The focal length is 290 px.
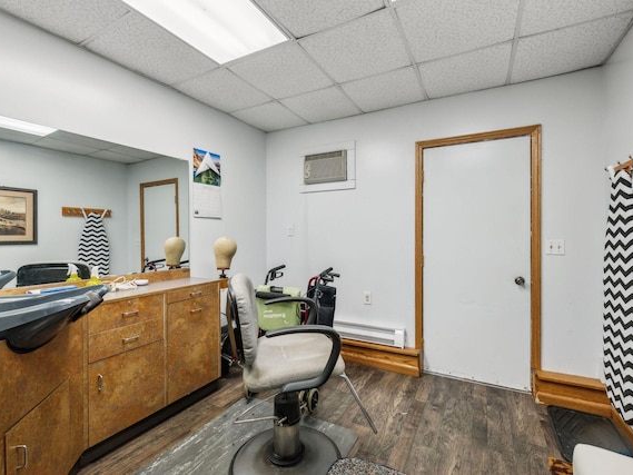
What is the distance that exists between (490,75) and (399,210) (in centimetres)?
127

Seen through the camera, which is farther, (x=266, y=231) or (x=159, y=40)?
(x=266, y=231)

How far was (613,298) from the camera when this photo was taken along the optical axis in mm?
1652

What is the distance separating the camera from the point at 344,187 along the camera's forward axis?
3.06 metres

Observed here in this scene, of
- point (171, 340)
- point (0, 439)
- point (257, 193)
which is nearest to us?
point (0, 439)

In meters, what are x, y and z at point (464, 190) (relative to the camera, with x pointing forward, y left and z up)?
(2.54, -1.31, 0.41)

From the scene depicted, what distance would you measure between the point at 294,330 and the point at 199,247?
64.4 inches

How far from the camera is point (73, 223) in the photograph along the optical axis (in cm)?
198

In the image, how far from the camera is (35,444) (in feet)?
3.93

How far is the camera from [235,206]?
10.2 ft

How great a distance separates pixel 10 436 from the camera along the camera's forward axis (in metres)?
1.06

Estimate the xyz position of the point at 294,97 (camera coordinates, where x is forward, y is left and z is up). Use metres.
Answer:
(2.64, 0.20, 1.26)

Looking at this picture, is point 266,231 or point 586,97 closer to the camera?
point 586,97

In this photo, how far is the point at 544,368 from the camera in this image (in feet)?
7.34

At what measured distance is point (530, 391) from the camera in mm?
2291

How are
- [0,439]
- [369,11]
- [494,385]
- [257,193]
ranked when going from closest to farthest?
1. [0,439]
2. [369,11]
3. [494,385]
4. [257,193]

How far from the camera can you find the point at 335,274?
9.39 feet

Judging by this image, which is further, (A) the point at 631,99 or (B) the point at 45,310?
(A) the point at 631,99

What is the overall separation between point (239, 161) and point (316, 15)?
70.8 inches

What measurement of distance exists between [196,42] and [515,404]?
3.39 m

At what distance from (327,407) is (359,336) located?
89 centimetres

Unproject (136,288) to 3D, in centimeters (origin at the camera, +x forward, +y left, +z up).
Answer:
(204, 122, -35)

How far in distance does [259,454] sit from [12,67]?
8.38ft
